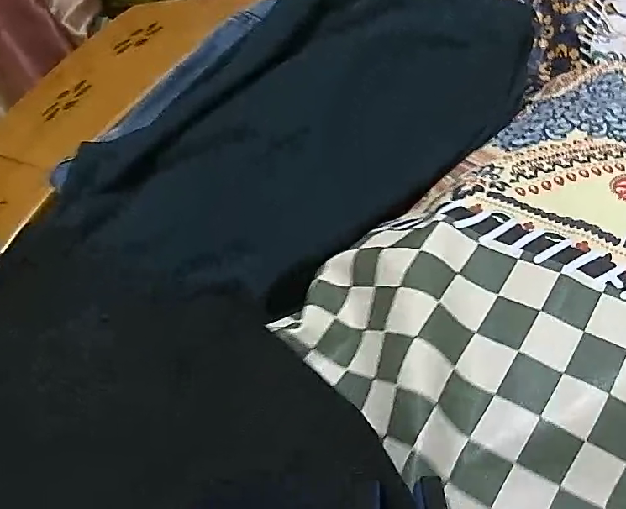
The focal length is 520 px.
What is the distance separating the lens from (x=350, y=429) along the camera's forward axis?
147 millimetres

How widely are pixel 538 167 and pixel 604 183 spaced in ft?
0.087

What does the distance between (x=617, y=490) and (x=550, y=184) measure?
10.8 cm

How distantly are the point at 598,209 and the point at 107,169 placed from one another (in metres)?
0.305

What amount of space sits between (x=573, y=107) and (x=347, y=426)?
188mm

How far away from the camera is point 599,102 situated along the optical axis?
0.221 m

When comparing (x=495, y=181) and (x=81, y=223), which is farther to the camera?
(x=81, y=223)

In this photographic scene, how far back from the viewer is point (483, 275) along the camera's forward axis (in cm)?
15.7

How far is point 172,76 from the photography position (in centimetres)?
39.3

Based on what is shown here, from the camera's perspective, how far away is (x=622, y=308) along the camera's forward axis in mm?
136

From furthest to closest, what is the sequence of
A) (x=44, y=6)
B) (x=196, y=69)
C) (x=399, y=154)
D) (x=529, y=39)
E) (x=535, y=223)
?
(x=44, y=6) > (x=196, y=69) > (x=529, y=39) > (x=399, y=154) > (x=535, y=223)

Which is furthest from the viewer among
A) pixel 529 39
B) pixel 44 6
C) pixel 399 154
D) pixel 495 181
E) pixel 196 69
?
pixel 44 6

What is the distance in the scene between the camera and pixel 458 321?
15.0 cm

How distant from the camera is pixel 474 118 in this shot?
0.300 metres

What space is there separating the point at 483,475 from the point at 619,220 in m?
0.096

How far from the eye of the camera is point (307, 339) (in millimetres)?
175

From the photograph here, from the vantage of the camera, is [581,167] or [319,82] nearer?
[581,167]

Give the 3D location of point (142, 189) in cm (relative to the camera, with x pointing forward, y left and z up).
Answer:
(32.9, 11.2, 4.6)

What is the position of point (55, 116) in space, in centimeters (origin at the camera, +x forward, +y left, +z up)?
(59.7, 33.2, 19.2)

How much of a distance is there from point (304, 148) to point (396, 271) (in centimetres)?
16.0

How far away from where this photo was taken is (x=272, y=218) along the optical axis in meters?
0.266

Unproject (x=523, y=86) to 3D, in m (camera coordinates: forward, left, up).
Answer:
(0.328, -0.139, 0.123)

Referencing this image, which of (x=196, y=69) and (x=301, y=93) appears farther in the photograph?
(x=196, y=69)
